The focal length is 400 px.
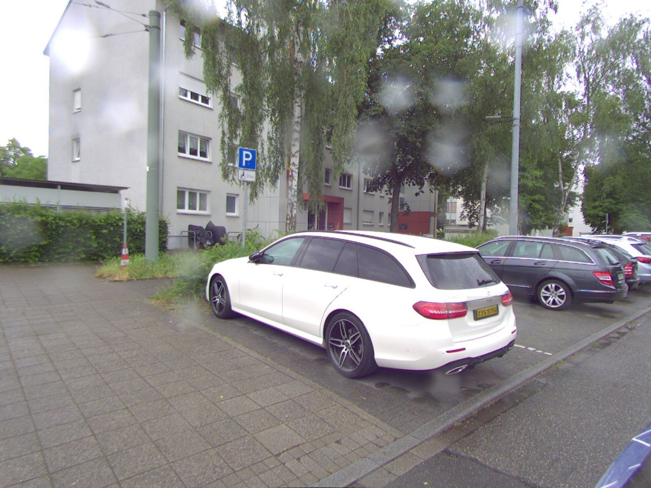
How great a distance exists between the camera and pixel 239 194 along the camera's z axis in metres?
22.5

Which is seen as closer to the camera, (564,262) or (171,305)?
(171,305)

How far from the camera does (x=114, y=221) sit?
12.7 metres

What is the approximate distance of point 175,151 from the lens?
1891 cm

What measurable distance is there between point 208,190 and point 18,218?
10.3 meters

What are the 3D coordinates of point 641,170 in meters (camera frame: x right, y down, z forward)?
(22.58, -5.07, 29.04)

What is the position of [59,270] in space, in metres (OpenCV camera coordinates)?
(-6.84, 0.66, 10.31)

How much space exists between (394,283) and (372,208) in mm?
32182

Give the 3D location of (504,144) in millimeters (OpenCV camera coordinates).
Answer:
(8826, -4705, 19960)

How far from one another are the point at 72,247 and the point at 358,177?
80.5 feet

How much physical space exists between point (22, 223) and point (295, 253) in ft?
32.5

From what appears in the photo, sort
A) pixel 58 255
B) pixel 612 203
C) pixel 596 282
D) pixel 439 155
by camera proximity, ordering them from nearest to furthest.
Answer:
pixel 596 282
pixel 58 255
pixel 439 155
pixel 612 203

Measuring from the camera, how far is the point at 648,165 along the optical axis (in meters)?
31.2

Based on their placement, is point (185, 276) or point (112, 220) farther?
point (112, 220)

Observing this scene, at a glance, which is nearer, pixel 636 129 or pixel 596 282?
pixel 596 282

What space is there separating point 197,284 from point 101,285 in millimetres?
2600

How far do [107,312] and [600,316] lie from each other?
28.6 ft

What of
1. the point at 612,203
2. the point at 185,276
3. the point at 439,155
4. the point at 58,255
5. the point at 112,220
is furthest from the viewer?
the point at 612,203

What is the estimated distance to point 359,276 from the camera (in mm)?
4276

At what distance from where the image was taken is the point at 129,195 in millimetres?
19176

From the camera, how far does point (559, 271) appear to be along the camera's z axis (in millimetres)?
8299

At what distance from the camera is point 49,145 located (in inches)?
943

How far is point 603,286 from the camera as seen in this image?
7845 millimetres
